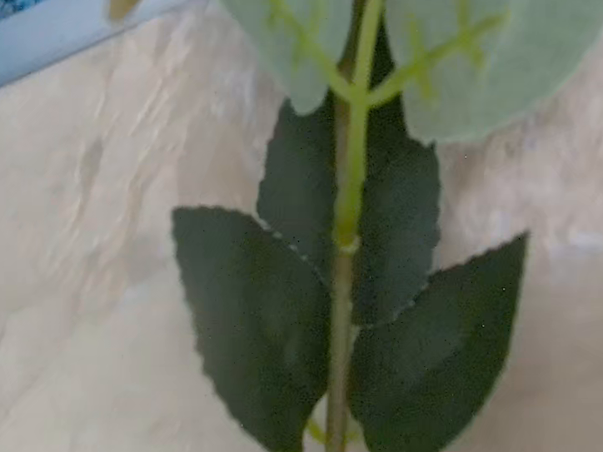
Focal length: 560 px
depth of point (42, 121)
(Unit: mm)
152 mm
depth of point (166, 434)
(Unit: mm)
117 mm
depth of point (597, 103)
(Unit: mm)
105 mm
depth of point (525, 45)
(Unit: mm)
89 mm
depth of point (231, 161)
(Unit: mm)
129 mm
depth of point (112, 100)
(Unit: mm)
146 mm
